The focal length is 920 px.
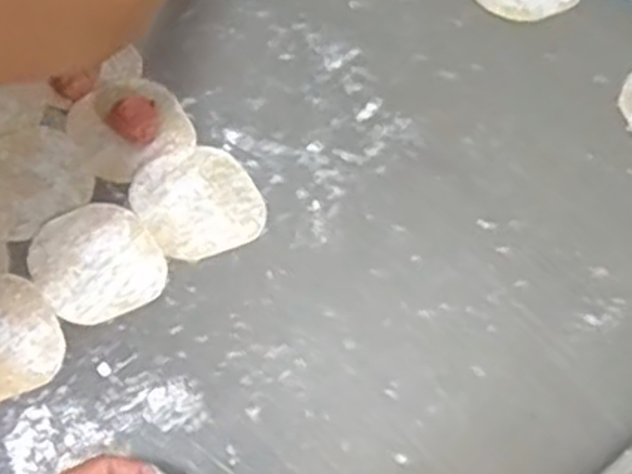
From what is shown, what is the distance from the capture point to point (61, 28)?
1.496ft

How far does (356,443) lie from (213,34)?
317 millimetres

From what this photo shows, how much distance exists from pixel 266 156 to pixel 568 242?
0.665ft

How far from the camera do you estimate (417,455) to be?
0.553 metres

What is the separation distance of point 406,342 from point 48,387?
0.222 m

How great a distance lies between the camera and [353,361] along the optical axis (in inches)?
22.71

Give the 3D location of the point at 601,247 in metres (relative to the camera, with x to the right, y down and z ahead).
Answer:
(0.180, 0.006, 0.635)

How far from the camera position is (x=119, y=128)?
62.0cm

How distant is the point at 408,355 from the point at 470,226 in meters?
0.103

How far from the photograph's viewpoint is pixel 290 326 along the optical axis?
58.0 cm

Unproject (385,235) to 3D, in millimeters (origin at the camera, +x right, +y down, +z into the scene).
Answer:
(44, -1, 618)

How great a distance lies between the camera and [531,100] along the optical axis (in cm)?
68.4

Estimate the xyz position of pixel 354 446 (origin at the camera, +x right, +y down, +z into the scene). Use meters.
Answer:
(0.021, 0.122, 0.552)

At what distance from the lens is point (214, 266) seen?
23.20 inches

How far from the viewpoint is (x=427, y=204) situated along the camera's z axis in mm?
633

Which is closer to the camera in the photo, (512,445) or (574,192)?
(512,445)

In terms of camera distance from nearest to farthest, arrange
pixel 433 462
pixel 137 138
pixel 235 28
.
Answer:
1. pixel 433 462
2. pixel 137 138
3. pixel 235 28

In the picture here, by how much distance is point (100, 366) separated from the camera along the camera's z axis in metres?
0.547

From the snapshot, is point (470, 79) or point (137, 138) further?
point (470, 79)

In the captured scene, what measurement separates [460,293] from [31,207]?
28.3 centimetres

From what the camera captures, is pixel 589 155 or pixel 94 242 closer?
pixel 94 242

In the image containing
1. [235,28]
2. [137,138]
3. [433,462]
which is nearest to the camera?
[433,462]

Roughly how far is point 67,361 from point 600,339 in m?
0.325
